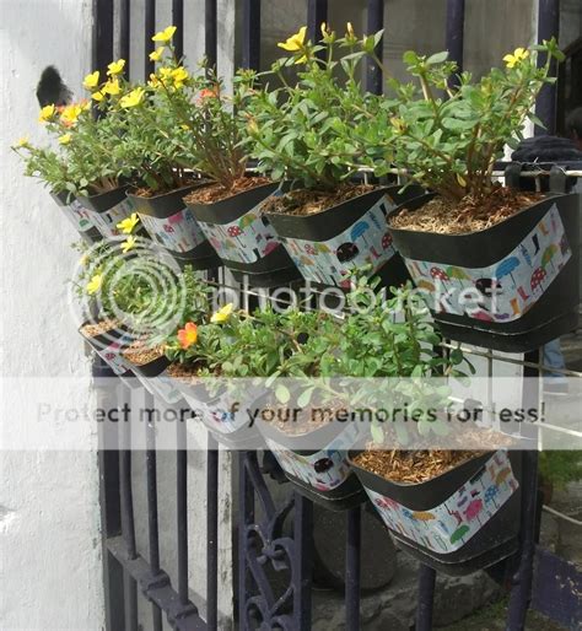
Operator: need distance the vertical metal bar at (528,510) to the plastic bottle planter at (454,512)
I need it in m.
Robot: about 0.15 meters
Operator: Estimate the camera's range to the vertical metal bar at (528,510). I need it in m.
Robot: about 1.46 meters
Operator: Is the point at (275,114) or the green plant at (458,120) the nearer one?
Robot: the green plant at (458,120)
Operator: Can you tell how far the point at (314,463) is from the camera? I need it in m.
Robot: about 1.51 meters
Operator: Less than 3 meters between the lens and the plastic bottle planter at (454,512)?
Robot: yep
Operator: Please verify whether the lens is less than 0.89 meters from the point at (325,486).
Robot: nope
